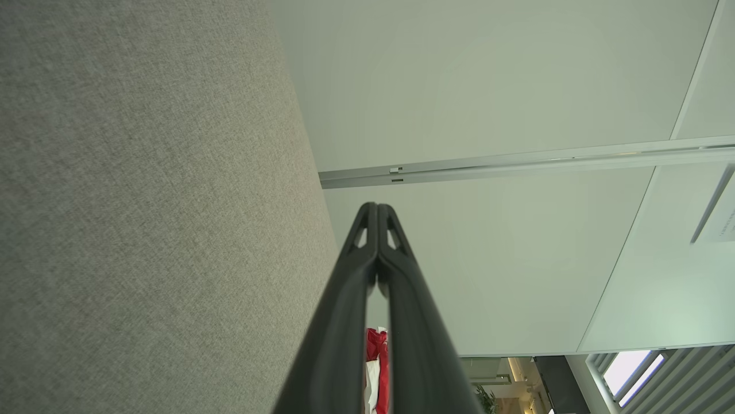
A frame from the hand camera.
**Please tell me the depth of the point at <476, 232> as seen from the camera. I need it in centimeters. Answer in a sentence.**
The point at <476, 232> appears at a camera distance of 82.6 centimeters.

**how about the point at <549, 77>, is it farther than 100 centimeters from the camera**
No

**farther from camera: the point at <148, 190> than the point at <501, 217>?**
No

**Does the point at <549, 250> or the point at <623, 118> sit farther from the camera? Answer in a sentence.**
Of the pair the point at <549, 250> and the point at <623, 118>, the one farther out is the point at <549, 250>.

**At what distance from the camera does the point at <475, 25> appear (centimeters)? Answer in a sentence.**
The point at <475, 25> appears at a camera distance of 57.5 centimeters.

